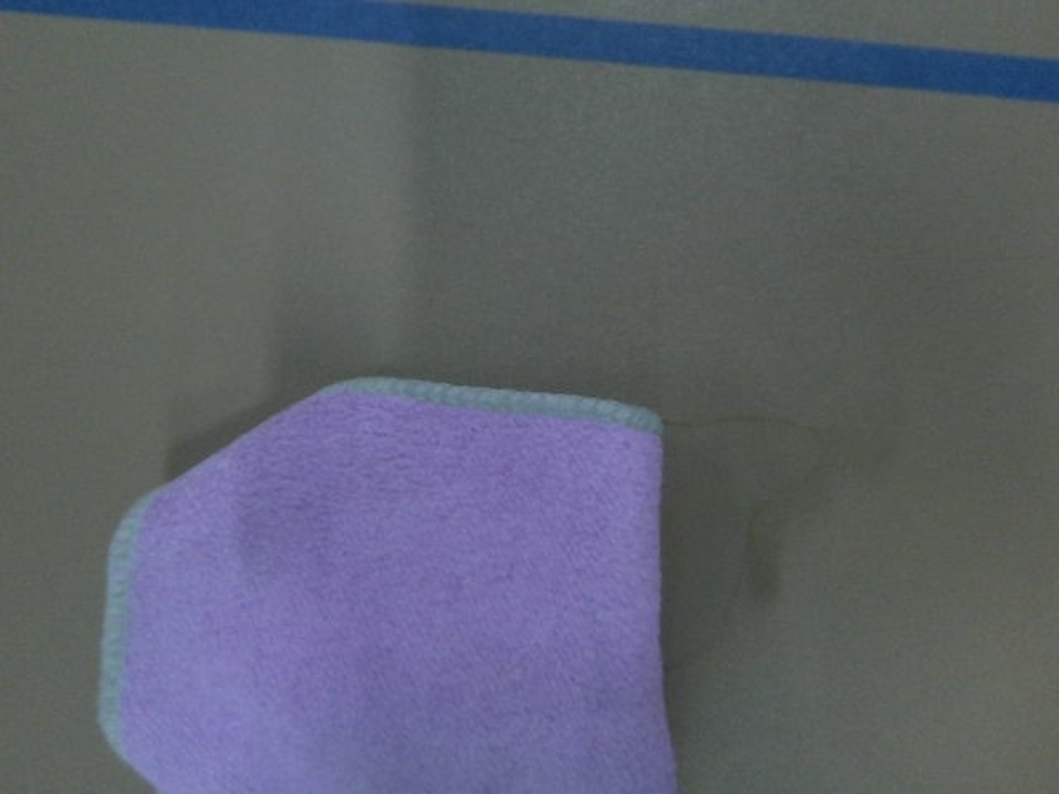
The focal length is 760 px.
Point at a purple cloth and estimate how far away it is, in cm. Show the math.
Position in the image: (394, 596)
Edge pixels: (110, 586), (659, 586)
Apparent size = 659 - 110 = 549 px
Real size: about 13.0 cm
Depth = focal length * real size / apparent size = 760 * 13.0 / 549 = 18.0 cm
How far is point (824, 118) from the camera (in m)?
0.188
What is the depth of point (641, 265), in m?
0.194
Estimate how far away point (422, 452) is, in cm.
18.8
